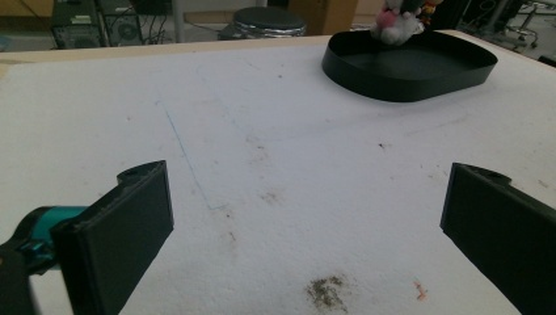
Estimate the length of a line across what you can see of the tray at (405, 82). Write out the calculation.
Actual size ≈ 24.4 cm
Opposite edges: (321, 65), (492, 68)
Apparent size = √((492 - 321)² + (68 - 65)²) = 171 px
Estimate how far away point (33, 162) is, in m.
0.203
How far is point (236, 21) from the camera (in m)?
1.244
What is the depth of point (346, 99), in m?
0.348
